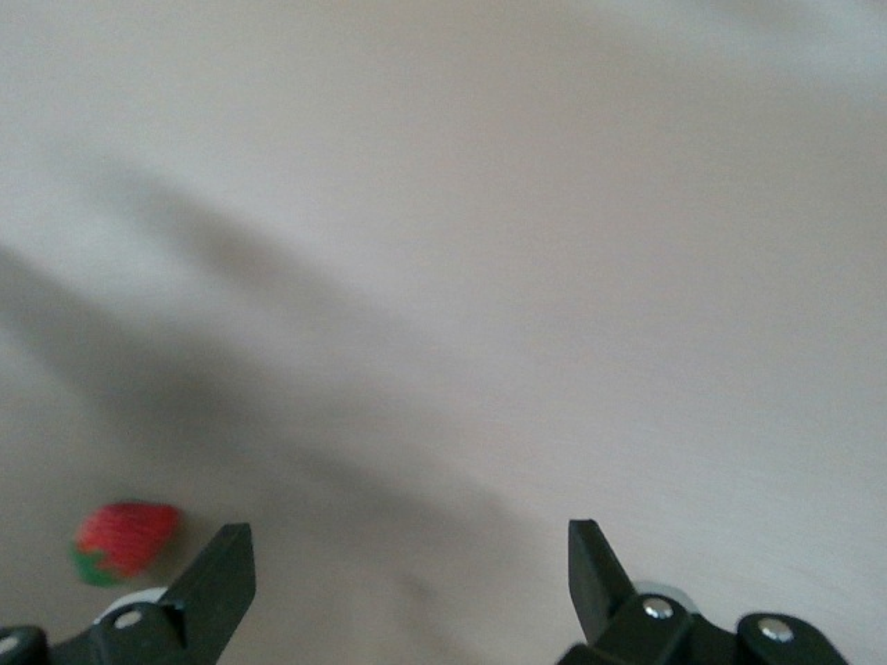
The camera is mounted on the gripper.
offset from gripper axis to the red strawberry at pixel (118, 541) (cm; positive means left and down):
+12.4, +3.1
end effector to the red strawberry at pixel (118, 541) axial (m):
0.052
